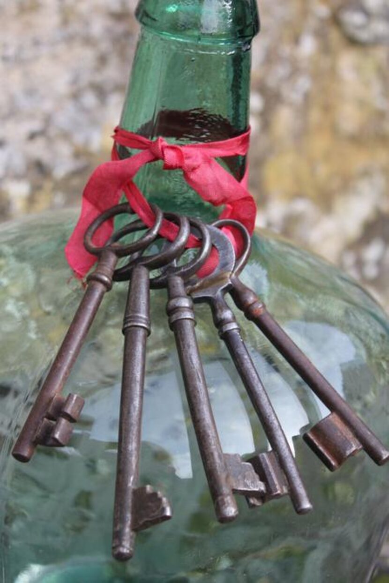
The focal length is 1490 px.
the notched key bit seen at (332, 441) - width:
0.018 metres.
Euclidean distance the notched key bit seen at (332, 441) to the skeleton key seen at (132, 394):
0.083 metres.
